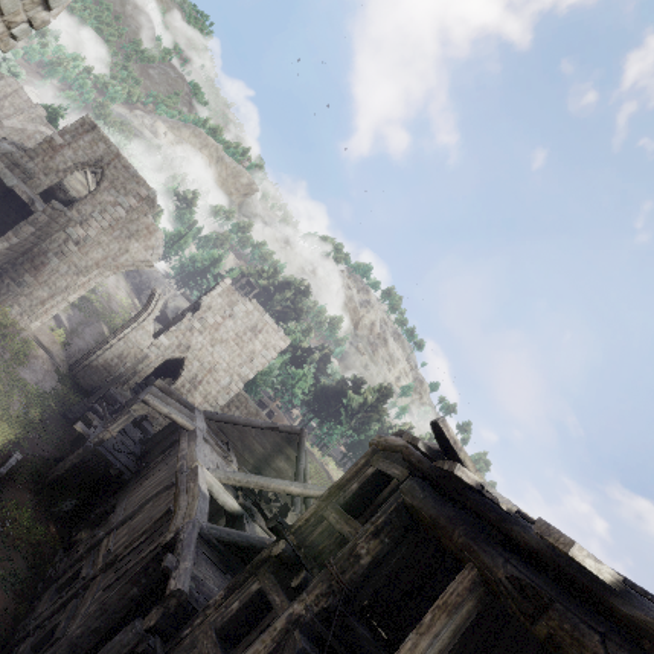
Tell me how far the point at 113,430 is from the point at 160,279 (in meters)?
61.1

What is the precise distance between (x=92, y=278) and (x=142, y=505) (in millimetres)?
18347

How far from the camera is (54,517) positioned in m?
20.0

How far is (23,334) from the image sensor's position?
28.9 m

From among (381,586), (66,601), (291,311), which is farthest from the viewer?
(291,311)

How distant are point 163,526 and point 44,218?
18.0 metres

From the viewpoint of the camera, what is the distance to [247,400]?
35262 millimetres

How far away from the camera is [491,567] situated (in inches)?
239

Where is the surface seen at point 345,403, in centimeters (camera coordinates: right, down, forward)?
(276, 994, 6798)

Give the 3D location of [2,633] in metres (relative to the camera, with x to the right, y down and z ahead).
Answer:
(-8.34, 7.81, 14.43)

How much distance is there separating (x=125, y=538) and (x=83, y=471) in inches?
407

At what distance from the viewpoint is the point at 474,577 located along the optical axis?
623cm

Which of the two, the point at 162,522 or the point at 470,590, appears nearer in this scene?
the point at 470,590

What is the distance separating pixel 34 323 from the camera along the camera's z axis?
2995 cm

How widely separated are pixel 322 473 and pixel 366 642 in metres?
40.3

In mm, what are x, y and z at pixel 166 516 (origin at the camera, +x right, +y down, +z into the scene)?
(-4279, 5025, 14383)

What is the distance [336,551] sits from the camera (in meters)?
8.91

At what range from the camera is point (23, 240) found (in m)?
26.2

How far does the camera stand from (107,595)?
1245cm

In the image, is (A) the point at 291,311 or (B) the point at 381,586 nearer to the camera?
(B) the point at 381,586

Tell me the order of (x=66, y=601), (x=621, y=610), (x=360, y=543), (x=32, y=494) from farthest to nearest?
(x=32, y=494)
(x=66, y=601)
(x=360, y=543)
(x=621, y=610)

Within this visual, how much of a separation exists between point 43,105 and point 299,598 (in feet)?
269

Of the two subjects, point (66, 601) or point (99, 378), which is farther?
point (99, 378)
